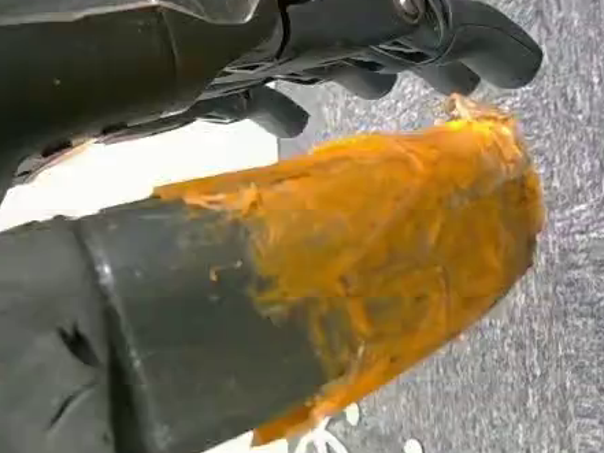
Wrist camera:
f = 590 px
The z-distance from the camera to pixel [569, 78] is 59 cm.
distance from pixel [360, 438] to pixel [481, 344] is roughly 36 cm
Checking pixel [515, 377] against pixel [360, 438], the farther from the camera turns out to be pixel [360, 438].
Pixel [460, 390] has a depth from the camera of 75 cm.
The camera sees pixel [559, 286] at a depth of 60 cm.
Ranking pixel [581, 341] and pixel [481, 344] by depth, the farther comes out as pixel [481, 344].
